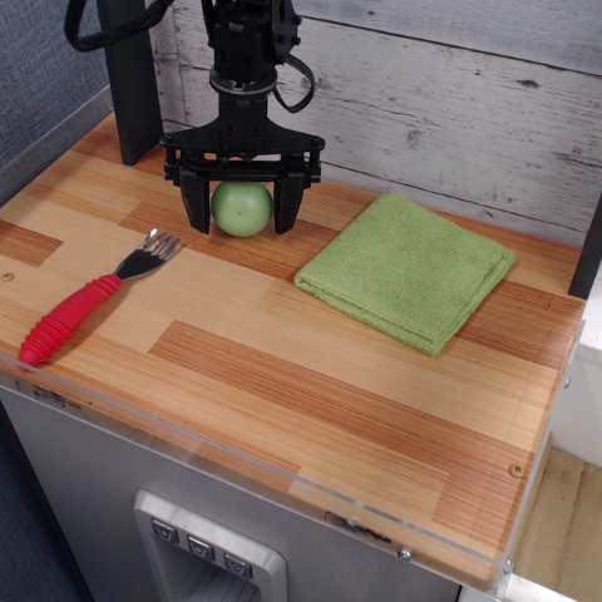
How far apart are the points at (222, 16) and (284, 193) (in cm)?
11.6
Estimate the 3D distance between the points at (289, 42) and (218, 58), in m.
0.042
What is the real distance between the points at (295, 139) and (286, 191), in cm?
3.3
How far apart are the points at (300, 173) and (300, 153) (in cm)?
1.7
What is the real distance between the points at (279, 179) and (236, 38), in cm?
9.8
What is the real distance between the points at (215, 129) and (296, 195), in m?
0.066
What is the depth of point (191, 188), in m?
0.484
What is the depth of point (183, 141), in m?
0.474
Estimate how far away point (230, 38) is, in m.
0.420
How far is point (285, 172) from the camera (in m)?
0.486
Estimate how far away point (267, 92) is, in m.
0.437
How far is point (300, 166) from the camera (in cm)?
48.5
